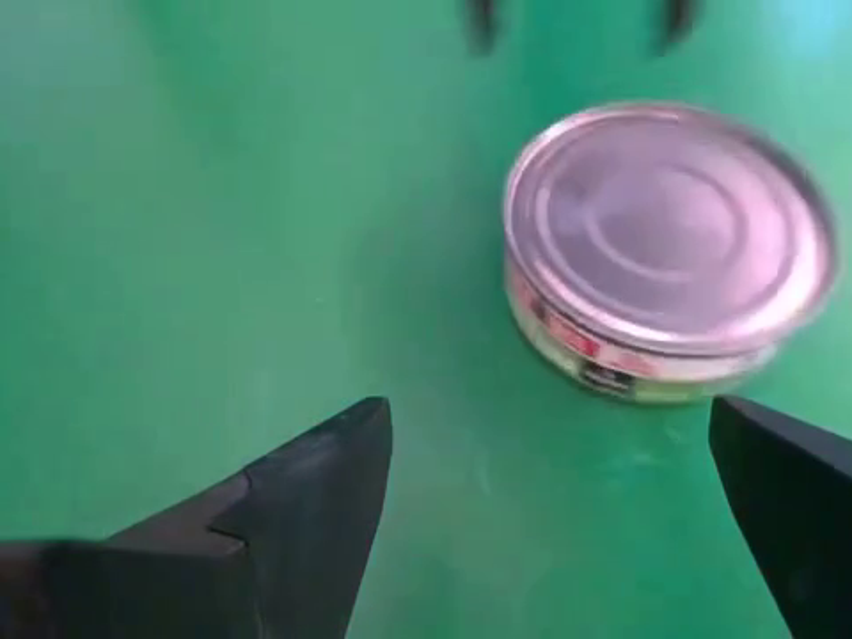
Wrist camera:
the can @ x=673, y=258 L/R of the jaws = right
the can @ x=673, y=258 approach-axis distance ahead of gripper = 38 mm
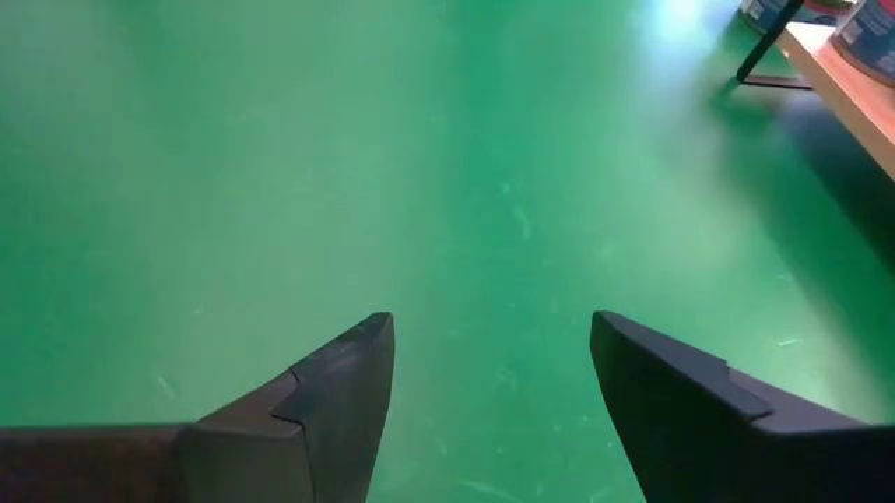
the plain-lidded tin @ x=864, y=37 L/R of the jaws = right
the plain-lidded tin @ x=864, y=37 approach-axis distance ahead of gripper = 218 mm
